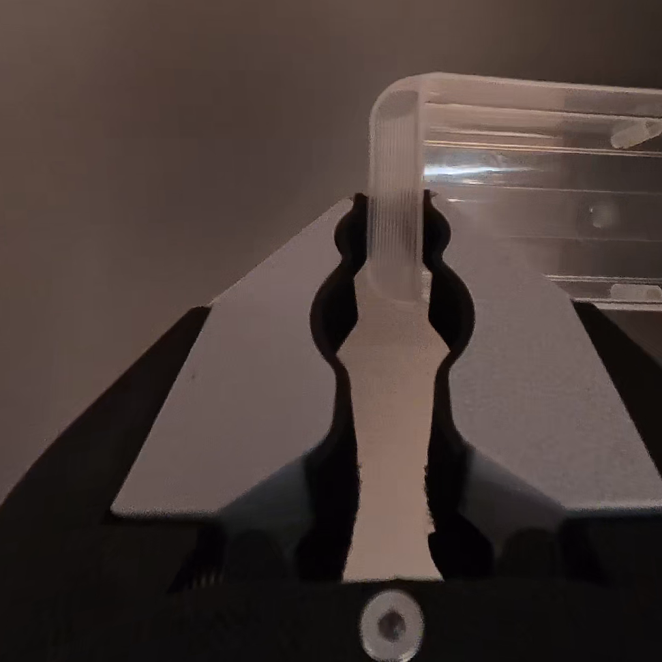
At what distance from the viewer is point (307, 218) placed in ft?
0.809

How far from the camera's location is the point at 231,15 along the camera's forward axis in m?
0.229

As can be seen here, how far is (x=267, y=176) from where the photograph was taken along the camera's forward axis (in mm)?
244

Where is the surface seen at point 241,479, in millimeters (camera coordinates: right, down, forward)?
(-10, 17, 73)

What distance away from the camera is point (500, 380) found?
0.080 metres

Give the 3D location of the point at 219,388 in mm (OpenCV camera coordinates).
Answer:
(-15, 7, 84)

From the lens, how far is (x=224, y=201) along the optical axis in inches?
9.85

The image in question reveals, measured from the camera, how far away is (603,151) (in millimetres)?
168

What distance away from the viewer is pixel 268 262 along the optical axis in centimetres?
10.7

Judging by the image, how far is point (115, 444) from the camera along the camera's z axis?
0.259 feet

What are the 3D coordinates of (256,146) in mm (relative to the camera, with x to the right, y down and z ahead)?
(-32, -85, 242)

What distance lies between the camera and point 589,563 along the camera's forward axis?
0.203ft
